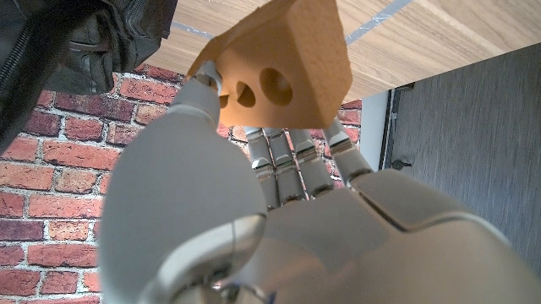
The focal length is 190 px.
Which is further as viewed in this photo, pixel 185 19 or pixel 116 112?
pixel 116 112

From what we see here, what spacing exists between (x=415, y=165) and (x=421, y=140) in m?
0.193

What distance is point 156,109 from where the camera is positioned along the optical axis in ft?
1.919

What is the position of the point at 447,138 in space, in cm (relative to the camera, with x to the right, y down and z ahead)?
(130.6, -11.8, 135.5)

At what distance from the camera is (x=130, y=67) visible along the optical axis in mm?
320

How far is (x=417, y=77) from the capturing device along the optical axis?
40.4cm

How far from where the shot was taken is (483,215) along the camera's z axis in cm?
114.3

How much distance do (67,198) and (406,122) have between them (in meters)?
2.155

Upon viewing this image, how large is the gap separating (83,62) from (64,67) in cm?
4.7

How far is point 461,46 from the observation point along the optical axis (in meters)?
0.299

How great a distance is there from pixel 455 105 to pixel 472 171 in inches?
17.39

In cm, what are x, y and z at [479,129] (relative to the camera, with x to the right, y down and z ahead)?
(137.0, -16.0, 120.9)

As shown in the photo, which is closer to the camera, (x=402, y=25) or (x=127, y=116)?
(x=402, y=25)

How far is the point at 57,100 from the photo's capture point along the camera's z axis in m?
0.519

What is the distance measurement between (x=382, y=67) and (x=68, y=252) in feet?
3.040

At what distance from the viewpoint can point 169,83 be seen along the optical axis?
0.595 m

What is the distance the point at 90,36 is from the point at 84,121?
0.448 m

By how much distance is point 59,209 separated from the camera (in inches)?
20.70

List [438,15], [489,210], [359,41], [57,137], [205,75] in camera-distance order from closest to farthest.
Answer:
[205,75], [438,15], [359,41], [57,137], [489,210]

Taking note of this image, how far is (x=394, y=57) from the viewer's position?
0.355m

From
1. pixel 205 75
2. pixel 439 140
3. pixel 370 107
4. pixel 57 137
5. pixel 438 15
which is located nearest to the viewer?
pixel 205 75

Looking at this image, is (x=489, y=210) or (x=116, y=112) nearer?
(x=116, y=112)

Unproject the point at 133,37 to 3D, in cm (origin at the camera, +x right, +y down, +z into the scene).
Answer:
(-18.4, -15.3, 26.2)
